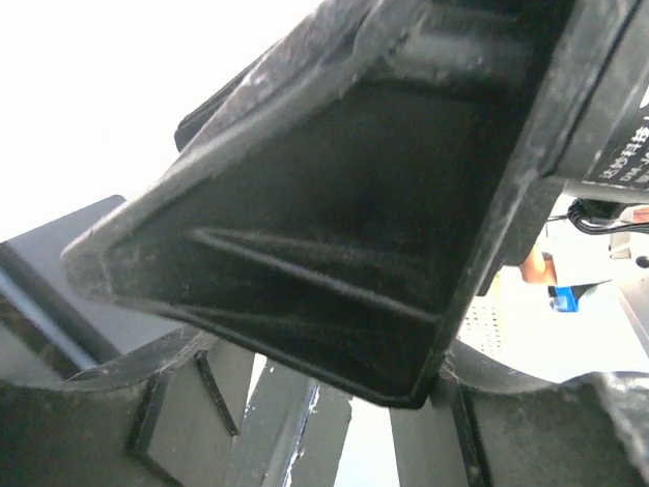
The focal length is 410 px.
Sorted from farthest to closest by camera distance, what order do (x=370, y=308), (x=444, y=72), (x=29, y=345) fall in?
(x=29, y=345) → (x=370, y=308) → (x=444, y=72)

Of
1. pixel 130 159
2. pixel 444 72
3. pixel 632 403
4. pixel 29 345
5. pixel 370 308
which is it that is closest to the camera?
pixel 632 403

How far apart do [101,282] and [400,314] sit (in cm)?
6.3

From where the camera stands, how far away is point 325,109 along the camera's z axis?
0.199ft

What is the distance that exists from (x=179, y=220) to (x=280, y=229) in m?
0.02

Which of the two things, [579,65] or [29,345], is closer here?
[579,65]

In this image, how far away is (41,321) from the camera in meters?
0.15

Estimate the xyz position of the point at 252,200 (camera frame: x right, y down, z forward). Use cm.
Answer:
(-1.3, -0.7, 7.1)

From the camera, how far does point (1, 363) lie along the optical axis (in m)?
0.14

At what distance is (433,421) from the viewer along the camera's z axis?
6.2 centimetres

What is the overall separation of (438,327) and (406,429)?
0.03 meters

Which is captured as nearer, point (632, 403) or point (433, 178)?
point (632, 403)

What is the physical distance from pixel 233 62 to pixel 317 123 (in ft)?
0.79

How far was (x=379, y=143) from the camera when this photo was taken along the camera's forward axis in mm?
63

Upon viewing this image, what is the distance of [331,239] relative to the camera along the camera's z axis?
0.07 metres

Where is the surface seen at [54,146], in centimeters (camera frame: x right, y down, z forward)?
(-11.0, -4.0, 16.6)

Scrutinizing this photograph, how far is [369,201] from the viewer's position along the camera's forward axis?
0.223ft

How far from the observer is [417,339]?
0.08 metres

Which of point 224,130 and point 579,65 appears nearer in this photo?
point 579,65

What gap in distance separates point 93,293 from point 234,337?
3.3cm

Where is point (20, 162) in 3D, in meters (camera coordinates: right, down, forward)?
(-0.115, -0.031, 0.154)

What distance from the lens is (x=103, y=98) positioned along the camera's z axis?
0.19 metres

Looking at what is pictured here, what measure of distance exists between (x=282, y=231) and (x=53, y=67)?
15.8cm
